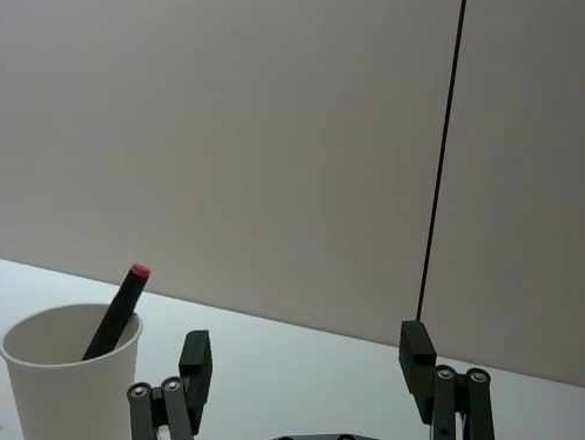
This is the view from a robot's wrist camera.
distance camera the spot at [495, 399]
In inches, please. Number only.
18.6
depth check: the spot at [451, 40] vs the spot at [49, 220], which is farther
spot at [49, 220]
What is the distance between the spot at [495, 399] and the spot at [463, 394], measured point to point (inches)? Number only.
15.2
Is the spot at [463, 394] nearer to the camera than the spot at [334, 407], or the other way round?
spot at [463, 394]
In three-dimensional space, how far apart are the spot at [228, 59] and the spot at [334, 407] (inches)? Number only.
15.6
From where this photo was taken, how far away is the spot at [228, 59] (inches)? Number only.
21.2
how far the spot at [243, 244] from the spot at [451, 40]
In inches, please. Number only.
13.2
